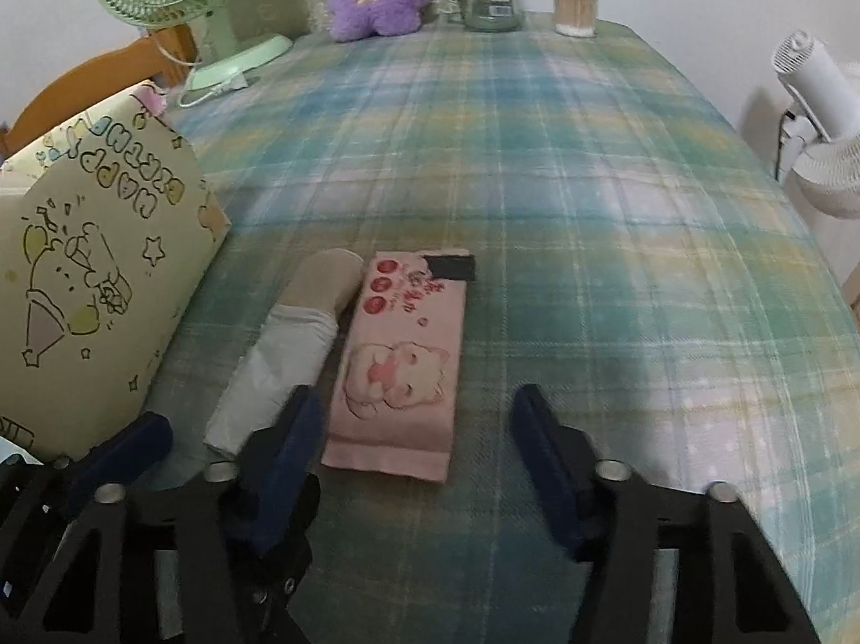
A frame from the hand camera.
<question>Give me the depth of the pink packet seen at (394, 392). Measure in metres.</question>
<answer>0.122 metres</answer>
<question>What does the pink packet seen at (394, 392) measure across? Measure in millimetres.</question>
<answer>39 millimetres</answer>
